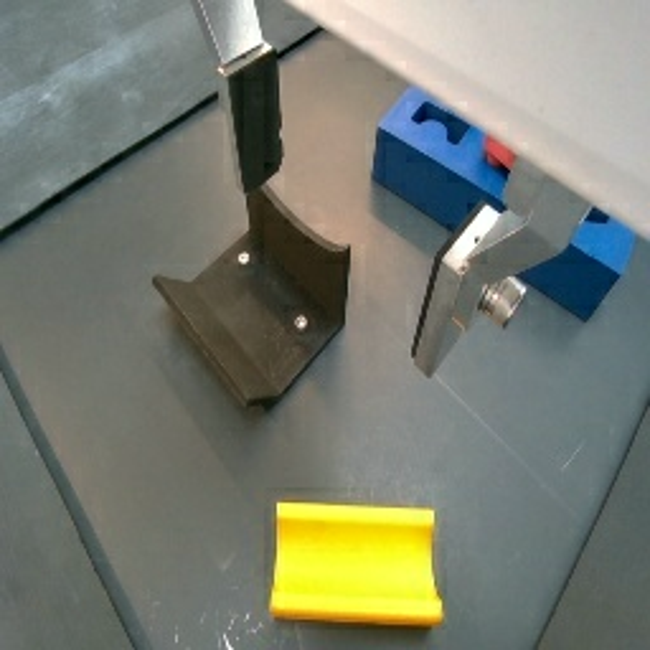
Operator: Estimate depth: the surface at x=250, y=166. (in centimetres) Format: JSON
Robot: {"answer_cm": 16.4}
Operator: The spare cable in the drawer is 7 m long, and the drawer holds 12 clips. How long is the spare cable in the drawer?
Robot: The spare cable is 7 m long.
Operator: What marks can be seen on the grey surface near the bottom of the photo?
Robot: There are pale scratches and scuffs on the grey surface.
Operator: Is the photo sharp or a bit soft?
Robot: The photo is a bit soft and low in resolution, though the main objects are still easy to make out.
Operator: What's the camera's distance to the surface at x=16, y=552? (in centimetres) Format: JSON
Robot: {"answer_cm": 23.4}
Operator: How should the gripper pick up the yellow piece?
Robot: Open the fingers around two opposite sides of the yellow piece, close them gently, and lift it straight up.
